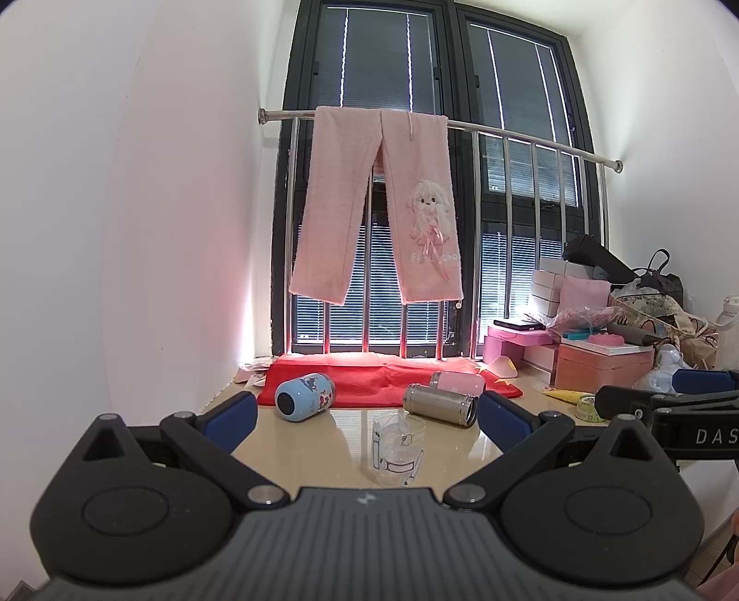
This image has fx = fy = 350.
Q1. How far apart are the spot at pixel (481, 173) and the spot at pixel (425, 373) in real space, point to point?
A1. 81.4 centimeters

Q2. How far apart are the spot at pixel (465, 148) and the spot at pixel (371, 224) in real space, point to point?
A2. 48.6 centimeters

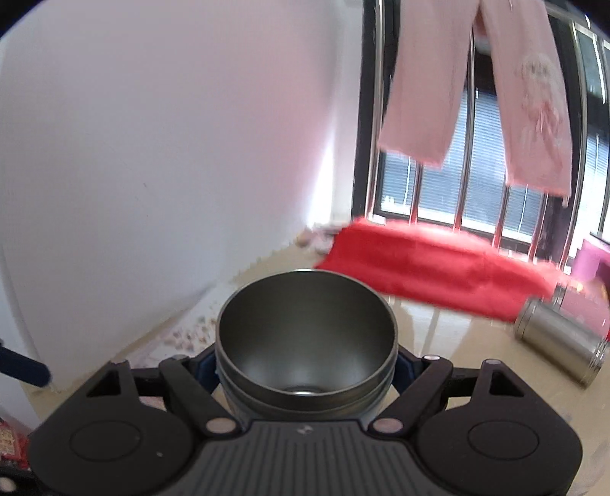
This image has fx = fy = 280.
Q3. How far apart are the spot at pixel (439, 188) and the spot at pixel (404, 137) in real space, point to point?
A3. 21.0 centimeters

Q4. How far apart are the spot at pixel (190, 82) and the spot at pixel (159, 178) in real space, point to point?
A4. 12.7 centimeters

